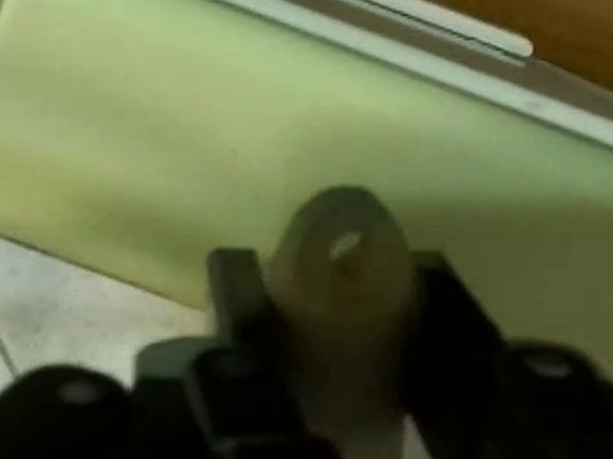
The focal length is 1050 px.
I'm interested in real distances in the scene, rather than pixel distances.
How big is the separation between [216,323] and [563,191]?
0.080 metres

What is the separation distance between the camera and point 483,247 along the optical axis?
20.1 cm

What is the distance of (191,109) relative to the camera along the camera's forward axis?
0.187m

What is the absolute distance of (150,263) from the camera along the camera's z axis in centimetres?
19.5

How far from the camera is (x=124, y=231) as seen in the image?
0.631 feet

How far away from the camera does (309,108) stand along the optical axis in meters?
0.190

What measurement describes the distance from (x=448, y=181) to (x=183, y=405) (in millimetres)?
87

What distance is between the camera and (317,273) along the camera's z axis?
154 mm

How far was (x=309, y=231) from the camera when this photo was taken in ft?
0.507

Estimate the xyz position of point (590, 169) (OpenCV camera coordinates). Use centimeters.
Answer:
(5.0, -1.1, 20.1)

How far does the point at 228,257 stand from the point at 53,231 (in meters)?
0.046

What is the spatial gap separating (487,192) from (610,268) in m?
0.027

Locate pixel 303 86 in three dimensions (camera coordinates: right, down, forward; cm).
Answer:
(-0.1, -2.5, 18.9)

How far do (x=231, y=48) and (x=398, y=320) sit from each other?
2.35 inches

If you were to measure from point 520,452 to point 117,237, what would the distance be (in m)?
0.096

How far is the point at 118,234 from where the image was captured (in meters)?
0.193

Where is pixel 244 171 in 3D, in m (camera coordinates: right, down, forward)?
(-0.011, -0.011, 0.192)

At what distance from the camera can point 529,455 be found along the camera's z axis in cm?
11.5
